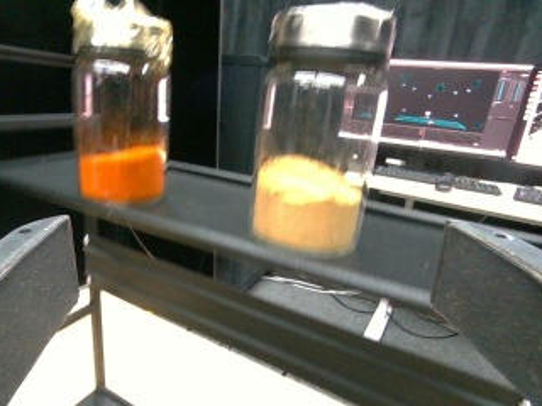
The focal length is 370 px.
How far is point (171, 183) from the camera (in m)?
0.26
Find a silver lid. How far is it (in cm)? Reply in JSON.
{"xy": [337, 26], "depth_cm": 14.0}
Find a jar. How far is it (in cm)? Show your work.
Location: (124, 38)
Endpoints: (73, 101), (168, 101)
Apparent span = 168 - 73 = 95 px
True span ~ 5.2 cm
Distance = focal length * true span / apparent span = 370 * 5.2 / 95 = 20.3 cm
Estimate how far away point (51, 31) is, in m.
1.22
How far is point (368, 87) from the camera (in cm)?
14.4
